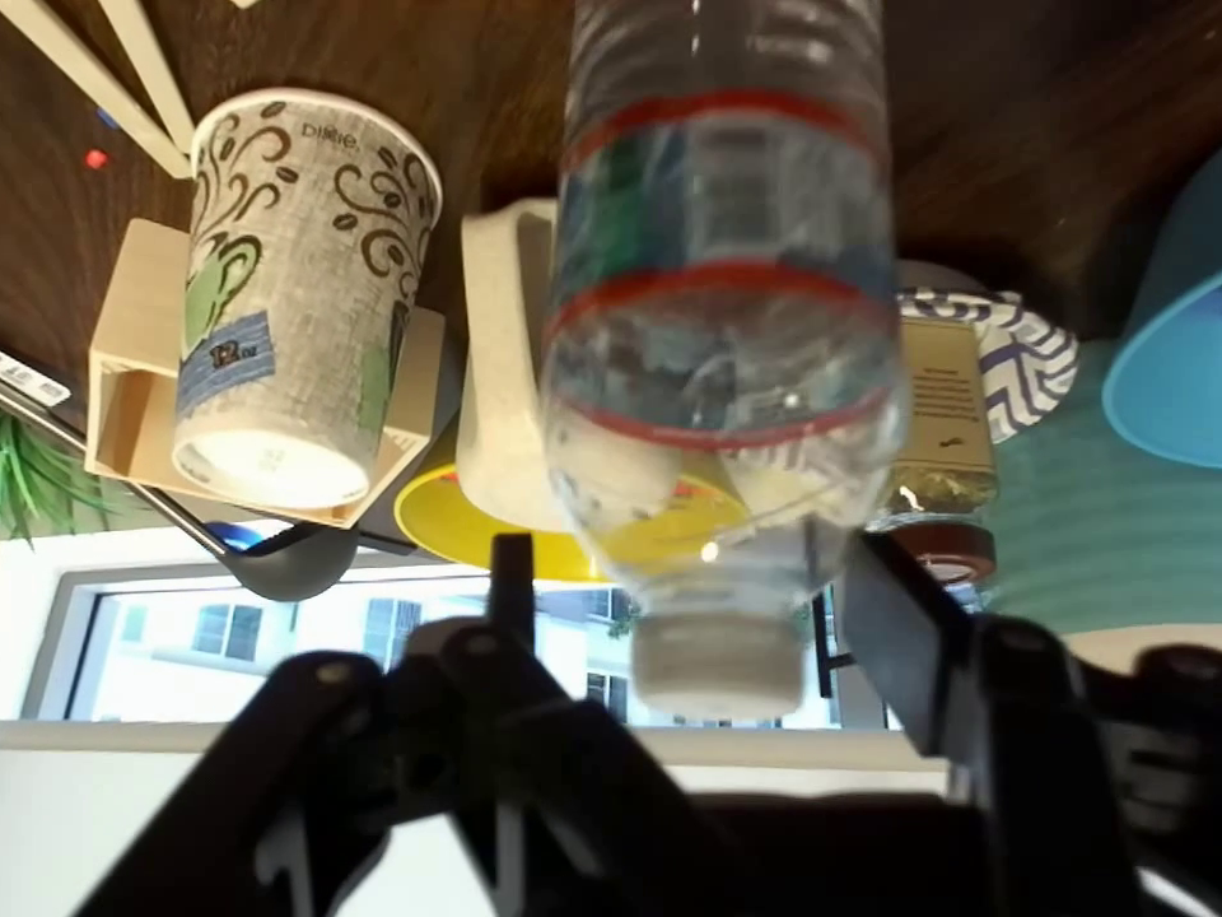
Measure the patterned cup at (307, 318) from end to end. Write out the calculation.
True size ≈ 13.3 cm
Edges: (295, 507), (322, 94)
Size in the image = √((322 − 295)² + (507 − 94)²) = 414 px
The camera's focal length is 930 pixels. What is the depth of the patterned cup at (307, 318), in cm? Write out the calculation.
Depth = focal length × true size ÷ size in the image = 930 × 13.3 ÷ 414 = 29.9 cm
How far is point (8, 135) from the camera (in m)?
0.334
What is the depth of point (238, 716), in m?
0.107
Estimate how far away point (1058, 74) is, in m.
0.280
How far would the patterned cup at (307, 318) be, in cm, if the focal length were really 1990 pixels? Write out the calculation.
Depth = focal length × true size ÷ size in the image = 1990 × 13.3 ÷ 414 = 63.9 cm
